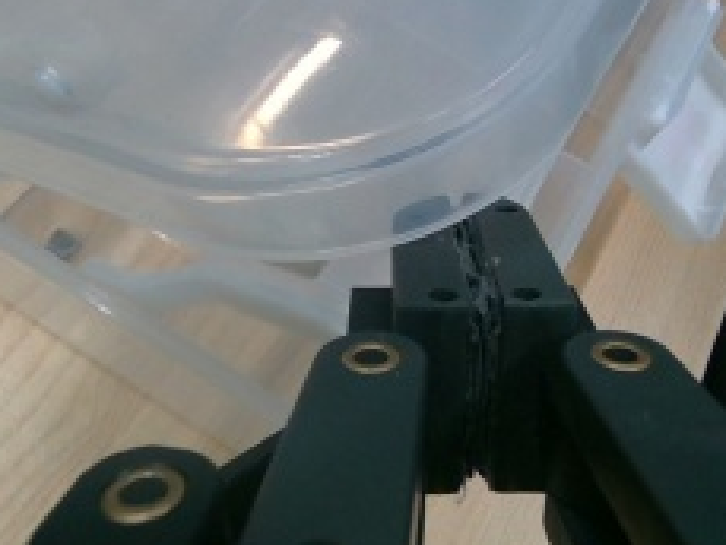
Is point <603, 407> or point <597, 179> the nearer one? point <603, 407>
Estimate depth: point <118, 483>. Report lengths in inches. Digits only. 2.5
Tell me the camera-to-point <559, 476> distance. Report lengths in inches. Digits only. 3.2
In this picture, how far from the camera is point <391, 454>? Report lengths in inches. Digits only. 2.5
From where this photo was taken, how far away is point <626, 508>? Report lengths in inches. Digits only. 2.4
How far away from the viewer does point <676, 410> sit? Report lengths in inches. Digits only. 2.6
